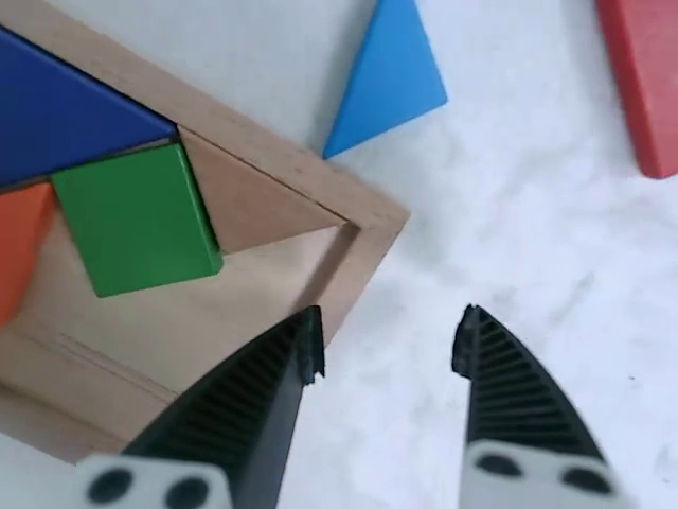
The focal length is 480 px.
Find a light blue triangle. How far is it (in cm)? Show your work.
Pixel: (388, 74)
Opposite edges: (352, 72), (442, 104)
Apparent size = √((442 − 352)² + (104 − 72)²) = 96 px
Actual size ≈ 2.4 cm
Distance = focal length × actual size / apparent size = 480 × 2.4 / 96 = 12.0 cm
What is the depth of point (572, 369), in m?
0.155
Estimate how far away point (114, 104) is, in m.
0.119
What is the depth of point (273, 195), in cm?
12.9
